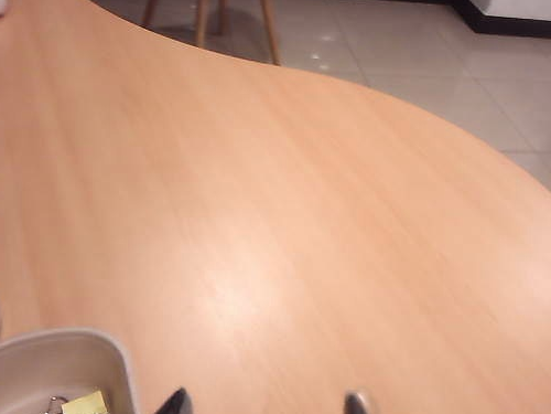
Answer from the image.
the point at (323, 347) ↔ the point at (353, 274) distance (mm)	89
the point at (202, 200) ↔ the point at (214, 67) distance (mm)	287
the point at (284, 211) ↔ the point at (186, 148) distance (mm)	147
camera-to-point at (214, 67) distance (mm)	742
